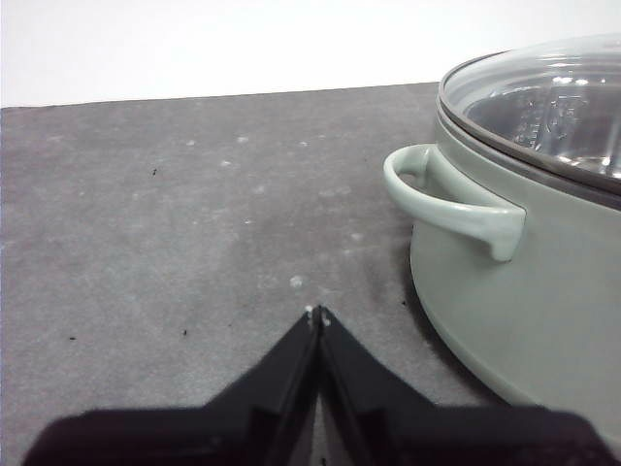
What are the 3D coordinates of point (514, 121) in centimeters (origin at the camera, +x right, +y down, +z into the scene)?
(13.1, -7.5, 29.5)

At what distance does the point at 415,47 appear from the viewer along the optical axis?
2.327ft

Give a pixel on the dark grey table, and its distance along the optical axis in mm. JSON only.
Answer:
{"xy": [194, 214], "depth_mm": 408}

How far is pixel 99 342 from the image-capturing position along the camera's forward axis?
0.281 meters

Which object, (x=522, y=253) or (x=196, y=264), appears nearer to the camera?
(x=522, y=253)

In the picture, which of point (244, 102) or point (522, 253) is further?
point (244, 102)

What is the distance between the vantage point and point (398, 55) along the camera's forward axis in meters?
0.713

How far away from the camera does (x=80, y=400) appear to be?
9.65 inches

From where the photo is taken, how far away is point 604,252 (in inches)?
6.01

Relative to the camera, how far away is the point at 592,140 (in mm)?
310

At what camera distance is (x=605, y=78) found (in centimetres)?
29.8

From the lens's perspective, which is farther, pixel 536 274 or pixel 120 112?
pixel 120 112

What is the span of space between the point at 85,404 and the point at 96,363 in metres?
0.028

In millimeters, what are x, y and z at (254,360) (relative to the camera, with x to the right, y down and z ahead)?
(-38, 76, 264)

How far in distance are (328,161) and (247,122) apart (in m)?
0.173

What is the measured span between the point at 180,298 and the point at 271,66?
0.500m

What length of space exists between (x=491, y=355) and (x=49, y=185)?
45.8cm

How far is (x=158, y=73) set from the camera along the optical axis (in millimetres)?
689
